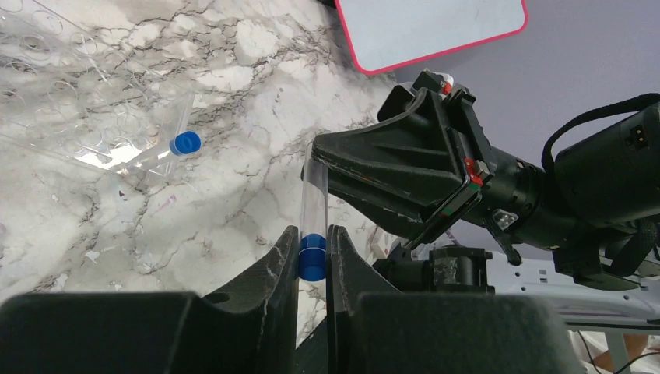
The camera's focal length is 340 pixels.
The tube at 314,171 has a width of 1.1 centimetres.
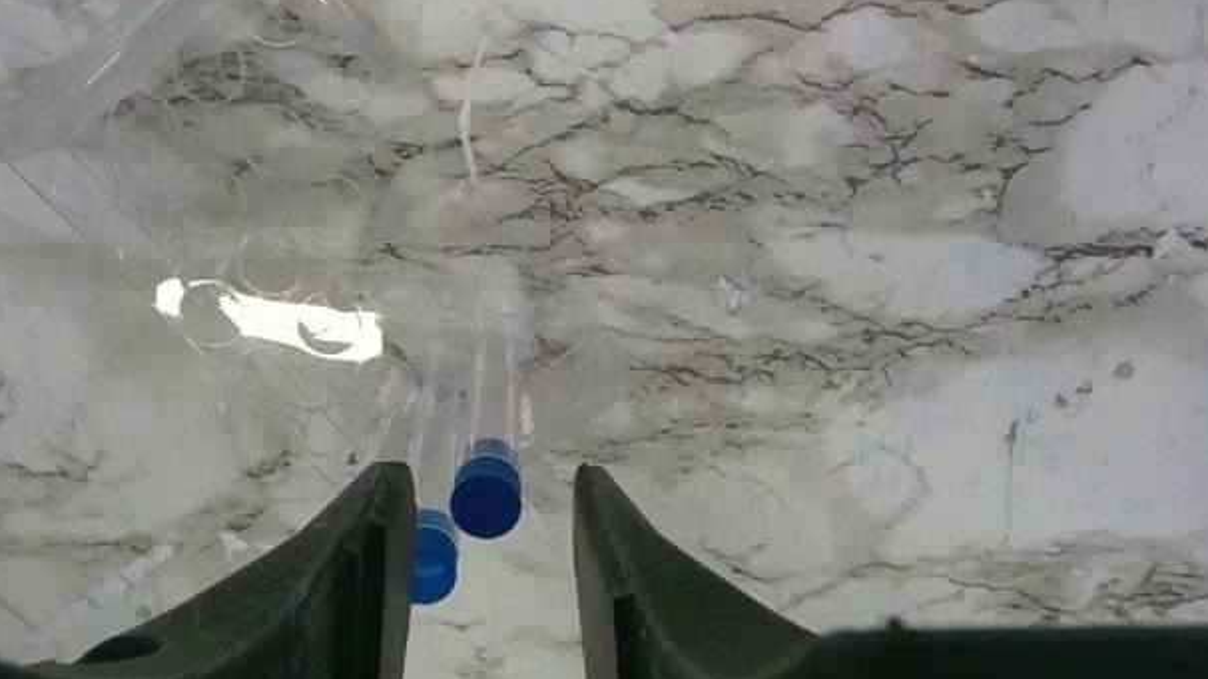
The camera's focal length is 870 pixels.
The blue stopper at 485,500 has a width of 1.2 centimetres.
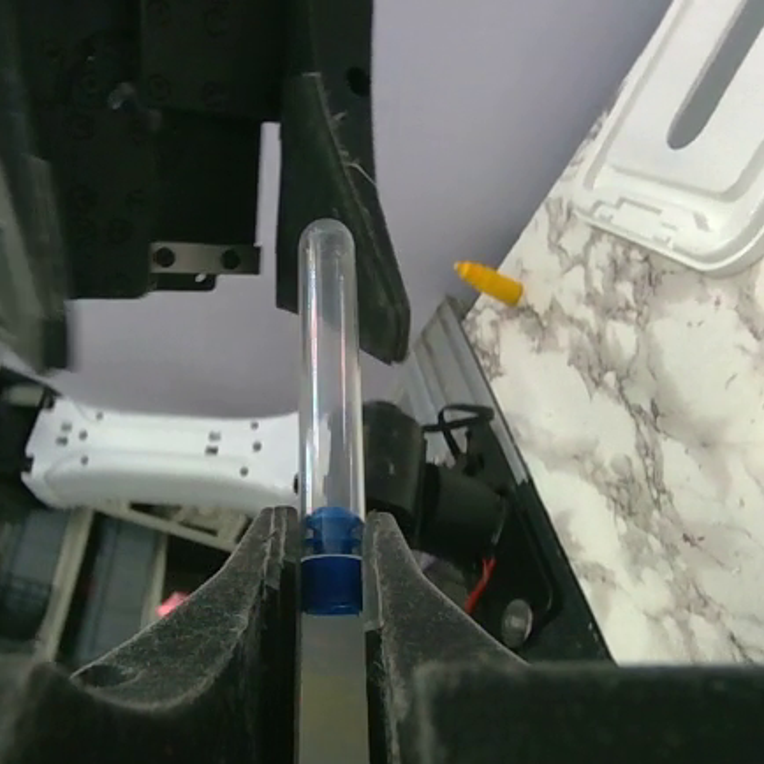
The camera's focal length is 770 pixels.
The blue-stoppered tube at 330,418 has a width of 1.2 centimetres.
